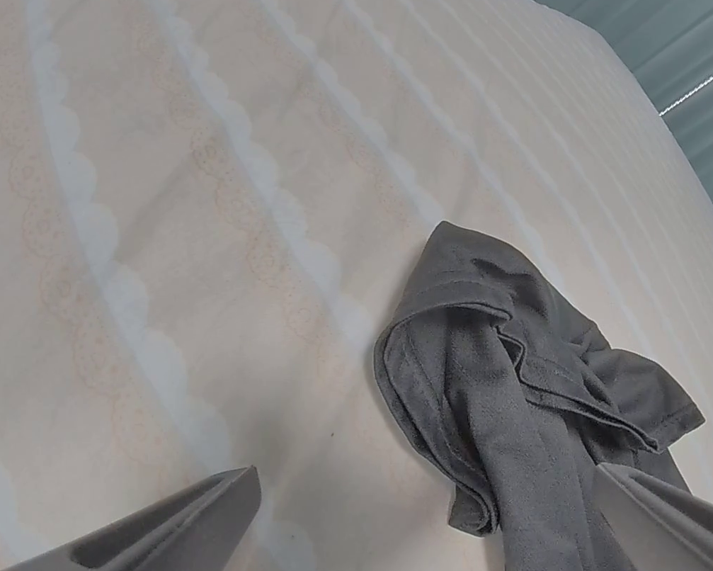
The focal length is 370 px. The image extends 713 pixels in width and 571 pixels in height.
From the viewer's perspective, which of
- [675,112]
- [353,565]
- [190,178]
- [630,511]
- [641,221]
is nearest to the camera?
[630,511]

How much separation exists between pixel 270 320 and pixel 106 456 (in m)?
0.079

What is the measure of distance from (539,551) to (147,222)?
8.66 inches

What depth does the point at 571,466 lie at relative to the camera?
0.152 metres

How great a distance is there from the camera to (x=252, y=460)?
0.415 ft

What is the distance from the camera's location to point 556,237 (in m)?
0.259

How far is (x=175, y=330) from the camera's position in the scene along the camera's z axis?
133 mm

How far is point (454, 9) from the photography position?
36.1cm

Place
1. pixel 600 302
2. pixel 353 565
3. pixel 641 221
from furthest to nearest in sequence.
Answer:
pixel 641 221, pixel 600 302, pixel 353 565

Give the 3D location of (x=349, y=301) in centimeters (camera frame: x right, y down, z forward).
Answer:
(-0.3, 0.7, 16.7)

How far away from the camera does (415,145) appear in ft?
0.745

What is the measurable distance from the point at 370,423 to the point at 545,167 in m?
0.275

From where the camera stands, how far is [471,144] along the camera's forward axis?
0.255 metres

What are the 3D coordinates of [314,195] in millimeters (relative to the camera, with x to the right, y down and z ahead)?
(-22, -44, 181)

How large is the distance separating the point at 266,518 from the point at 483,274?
138 mm

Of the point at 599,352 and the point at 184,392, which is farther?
the point at 599,352

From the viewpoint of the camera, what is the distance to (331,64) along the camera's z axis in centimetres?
22.5

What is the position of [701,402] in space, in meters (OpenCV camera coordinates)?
(0.381, 0.133, 0.287)

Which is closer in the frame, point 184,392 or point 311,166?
point 184,392

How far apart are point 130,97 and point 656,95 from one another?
1.573m

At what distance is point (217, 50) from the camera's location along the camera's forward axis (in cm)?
19.0

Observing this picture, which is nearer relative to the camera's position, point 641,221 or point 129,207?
point 129,207

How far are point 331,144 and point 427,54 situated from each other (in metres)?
0.167
